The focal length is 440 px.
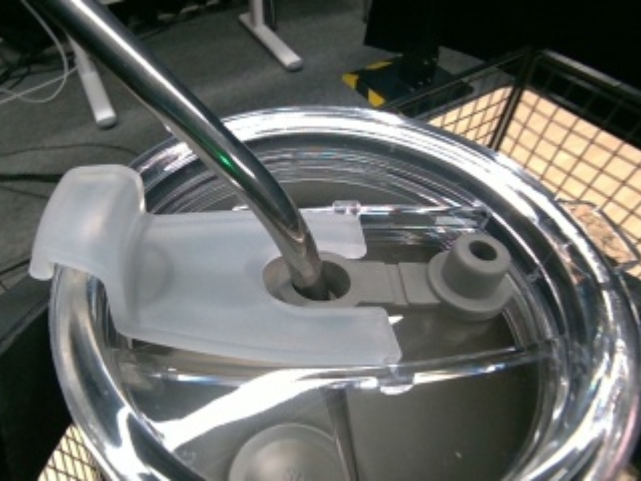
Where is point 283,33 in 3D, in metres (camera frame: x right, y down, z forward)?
(-0.169, -0.928, 1.932)

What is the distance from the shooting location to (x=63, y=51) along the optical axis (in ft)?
5.395

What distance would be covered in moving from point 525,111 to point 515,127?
3.7 centimetres

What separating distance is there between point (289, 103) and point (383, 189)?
156.0 centimetres

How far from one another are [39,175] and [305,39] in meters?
1.220

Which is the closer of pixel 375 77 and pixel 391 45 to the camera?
pixel 391 45

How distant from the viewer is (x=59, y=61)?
172.3cm

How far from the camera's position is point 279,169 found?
0.117 meters

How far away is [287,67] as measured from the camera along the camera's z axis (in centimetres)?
172.0

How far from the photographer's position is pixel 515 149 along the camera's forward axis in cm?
46.4

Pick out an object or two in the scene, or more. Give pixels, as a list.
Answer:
- bent metal straw (187, 107)

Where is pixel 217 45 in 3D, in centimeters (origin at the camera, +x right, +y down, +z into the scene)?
(-45.1, -85.1, 185.4)

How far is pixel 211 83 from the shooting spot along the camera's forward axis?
166.6 cm

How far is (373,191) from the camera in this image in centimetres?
12.0

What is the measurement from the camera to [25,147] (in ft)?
4.552

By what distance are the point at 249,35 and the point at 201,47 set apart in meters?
0.226

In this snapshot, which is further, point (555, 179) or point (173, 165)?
point (555, 179)

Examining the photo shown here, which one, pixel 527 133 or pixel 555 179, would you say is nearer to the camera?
pixel 555 179
